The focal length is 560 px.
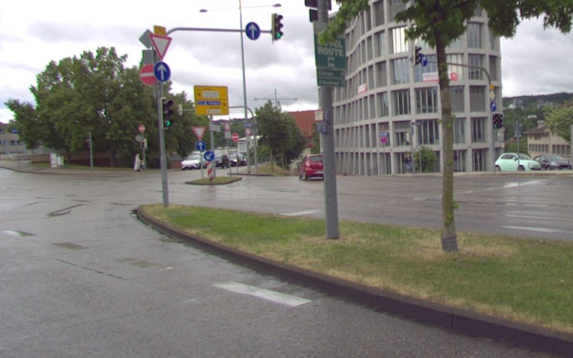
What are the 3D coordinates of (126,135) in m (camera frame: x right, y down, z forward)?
(-15.46, -4.27, 58.46)

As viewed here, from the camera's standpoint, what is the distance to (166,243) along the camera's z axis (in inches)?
445

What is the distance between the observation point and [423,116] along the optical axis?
62491 millimetres

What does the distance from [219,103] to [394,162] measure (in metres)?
35.6

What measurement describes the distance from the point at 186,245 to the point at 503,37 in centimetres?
672

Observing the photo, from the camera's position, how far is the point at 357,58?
76133mm

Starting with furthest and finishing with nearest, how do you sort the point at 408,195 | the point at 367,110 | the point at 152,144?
the point at 367,110 → the point at 152,144 → the point at 408,195

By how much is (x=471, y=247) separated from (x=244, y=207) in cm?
1070

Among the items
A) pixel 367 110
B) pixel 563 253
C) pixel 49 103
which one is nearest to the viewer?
pixel 563 253

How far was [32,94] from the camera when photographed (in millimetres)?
64759

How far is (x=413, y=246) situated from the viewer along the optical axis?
27.8ft

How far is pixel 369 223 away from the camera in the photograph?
42.8 feet

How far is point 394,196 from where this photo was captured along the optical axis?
20.9m

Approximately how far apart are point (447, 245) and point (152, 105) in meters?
61.4

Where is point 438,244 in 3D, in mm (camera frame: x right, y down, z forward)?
(2422, 1020, 8679)

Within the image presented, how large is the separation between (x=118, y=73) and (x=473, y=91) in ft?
128

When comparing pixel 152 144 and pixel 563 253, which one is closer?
pixel 563 253

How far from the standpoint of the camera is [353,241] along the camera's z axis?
9.37 meters

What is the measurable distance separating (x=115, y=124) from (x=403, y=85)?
31.3 m

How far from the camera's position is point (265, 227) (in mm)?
12106

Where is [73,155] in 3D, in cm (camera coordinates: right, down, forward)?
(-2063, -234, 5932)

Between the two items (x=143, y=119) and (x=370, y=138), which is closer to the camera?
(x=143, y=119)

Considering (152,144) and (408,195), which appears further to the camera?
(152,144)
